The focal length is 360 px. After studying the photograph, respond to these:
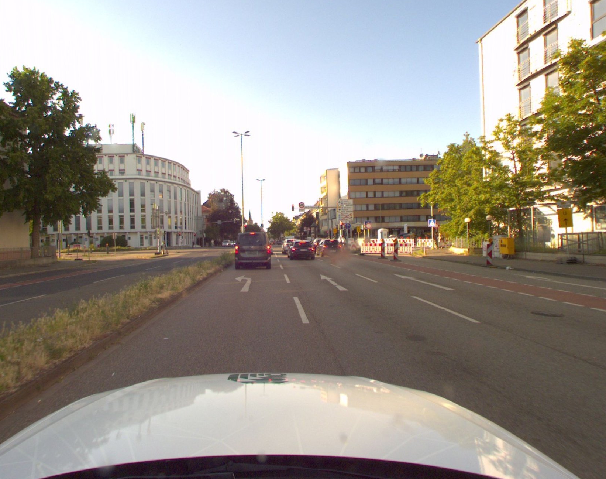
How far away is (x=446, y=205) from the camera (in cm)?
3143

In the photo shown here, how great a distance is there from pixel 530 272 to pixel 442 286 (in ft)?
25.0

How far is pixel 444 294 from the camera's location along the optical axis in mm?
10073

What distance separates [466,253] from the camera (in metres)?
28.2

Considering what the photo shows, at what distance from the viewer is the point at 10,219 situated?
26.7 m

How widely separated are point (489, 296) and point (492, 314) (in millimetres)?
2490

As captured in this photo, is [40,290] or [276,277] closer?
[40,290]

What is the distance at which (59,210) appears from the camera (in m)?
24.3

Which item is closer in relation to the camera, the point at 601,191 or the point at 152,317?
the point at 152,317

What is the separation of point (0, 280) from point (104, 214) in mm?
64963

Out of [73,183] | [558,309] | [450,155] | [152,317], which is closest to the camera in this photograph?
[152,317]

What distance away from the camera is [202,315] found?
7004 mm

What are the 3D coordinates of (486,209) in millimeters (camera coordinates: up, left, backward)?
(1889, -11395, -24801)

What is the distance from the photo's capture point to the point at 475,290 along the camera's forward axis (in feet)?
35.8

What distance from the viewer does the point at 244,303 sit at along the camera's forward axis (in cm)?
828

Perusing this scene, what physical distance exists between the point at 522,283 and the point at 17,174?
99.9ft

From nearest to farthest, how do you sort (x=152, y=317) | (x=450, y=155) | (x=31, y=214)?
(x=152, y=317)
(x=31, y=214)
(x=450, y=155)

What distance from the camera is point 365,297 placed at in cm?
935

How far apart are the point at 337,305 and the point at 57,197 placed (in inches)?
1011

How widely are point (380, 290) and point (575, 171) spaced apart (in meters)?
12.3

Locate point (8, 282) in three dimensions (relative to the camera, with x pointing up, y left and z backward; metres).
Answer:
(-1.98, 13.67, -14.78)

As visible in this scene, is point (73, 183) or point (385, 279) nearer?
point (385, 279)

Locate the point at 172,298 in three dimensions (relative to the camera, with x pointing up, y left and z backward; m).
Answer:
(-1.42, 3.24, -8.42)
